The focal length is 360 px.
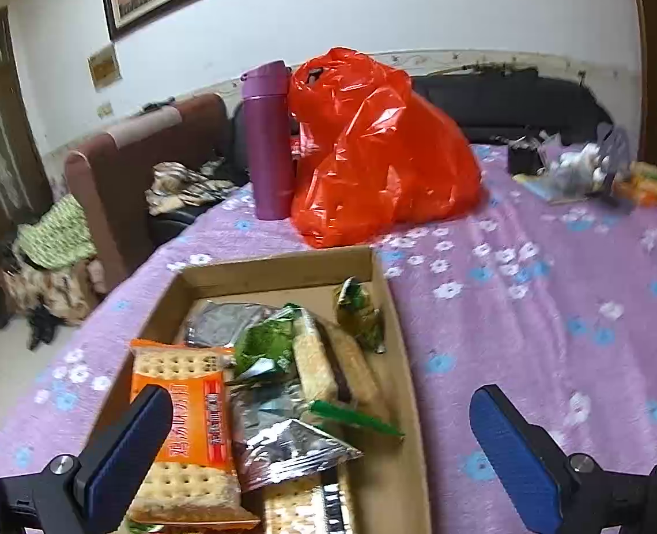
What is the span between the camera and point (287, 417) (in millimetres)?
177

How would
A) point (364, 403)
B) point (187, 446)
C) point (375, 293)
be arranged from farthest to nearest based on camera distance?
point (375, 293) > point (364, 403) > point (187, 446)

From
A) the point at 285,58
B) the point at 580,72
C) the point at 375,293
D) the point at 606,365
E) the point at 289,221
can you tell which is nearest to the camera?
the point at 606,365

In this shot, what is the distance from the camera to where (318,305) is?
1.069ft

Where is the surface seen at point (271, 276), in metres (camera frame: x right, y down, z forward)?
(-0.056, 0.009, 0.350)

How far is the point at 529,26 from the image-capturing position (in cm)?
120.6

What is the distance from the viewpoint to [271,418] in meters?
0.179

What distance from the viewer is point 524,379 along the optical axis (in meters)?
0.220

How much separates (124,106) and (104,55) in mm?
444

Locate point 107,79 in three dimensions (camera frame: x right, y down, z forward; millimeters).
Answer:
(-1548, -1352, 1889)

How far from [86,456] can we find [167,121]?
5.484 feet

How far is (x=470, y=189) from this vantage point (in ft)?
1.396

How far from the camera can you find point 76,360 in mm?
284

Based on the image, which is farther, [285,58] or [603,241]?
[285,58]

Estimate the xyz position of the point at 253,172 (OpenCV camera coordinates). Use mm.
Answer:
(-104, -134, 479)

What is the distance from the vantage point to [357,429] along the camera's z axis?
208 millimetres

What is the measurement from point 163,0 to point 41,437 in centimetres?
231.2

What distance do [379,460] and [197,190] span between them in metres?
1.432

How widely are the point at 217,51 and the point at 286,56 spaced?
0.424 metres

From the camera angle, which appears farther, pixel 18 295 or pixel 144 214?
pixel 18 295

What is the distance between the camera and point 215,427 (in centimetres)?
16.7

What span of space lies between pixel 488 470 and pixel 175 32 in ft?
7.720

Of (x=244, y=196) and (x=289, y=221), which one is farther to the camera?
(x=244, y=196)
